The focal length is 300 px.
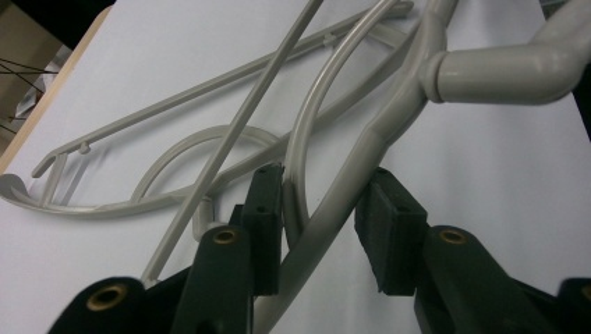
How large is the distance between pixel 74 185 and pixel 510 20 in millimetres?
365

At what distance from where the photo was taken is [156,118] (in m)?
0.28

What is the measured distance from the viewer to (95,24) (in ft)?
1.74

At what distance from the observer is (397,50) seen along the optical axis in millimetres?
191

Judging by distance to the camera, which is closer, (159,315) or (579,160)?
(159,315)

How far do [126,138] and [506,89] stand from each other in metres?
0.30

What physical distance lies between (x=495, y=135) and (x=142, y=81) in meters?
0.32

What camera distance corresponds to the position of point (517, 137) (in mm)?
152

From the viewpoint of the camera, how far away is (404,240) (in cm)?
7.3

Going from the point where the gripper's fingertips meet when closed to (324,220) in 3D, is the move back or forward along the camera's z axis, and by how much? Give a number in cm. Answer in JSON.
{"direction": "back", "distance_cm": 2.3}

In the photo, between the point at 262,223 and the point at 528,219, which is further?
the point at 528,219

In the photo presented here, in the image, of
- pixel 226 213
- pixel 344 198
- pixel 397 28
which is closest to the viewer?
pixel 344 198

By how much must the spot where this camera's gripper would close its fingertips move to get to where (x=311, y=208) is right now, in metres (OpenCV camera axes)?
(0.000, 0.016, 0.062)

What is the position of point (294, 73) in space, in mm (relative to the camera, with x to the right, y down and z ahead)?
(-1, -74, 237)

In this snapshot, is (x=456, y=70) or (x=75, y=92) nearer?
(x=456, y=70)

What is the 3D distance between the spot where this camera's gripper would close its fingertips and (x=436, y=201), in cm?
7.3

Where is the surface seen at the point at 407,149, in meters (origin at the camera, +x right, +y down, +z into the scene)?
(0.064, -0.010, 0.171)

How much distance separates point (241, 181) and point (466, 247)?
15.6 centimetres

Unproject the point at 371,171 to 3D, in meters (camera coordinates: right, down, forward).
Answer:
(0.022, 0.001, 0.089)

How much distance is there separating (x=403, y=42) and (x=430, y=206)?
4.25 inches

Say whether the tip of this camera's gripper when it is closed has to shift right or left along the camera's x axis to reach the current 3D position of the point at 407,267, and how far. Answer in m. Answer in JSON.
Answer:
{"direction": "right", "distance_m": 0.018}

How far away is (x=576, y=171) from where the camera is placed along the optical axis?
5.34 inches

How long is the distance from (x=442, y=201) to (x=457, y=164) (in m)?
0.02

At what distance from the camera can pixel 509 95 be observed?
61 millimetres

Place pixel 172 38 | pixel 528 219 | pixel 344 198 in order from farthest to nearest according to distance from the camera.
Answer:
1. pixel 172 38
2. pixel 528 219
3. pixel 344 198

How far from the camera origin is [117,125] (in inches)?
10.86

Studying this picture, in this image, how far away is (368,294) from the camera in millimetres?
143
